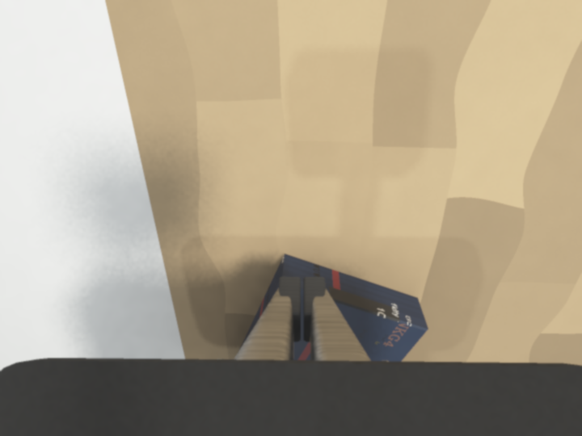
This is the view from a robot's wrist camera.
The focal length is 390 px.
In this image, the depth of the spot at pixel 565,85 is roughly 13.8 cm.
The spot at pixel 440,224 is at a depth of 17.1 cm.
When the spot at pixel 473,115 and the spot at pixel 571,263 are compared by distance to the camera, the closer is the spot at pixel 473,115.
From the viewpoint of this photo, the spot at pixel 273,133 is 15.3 cm away.
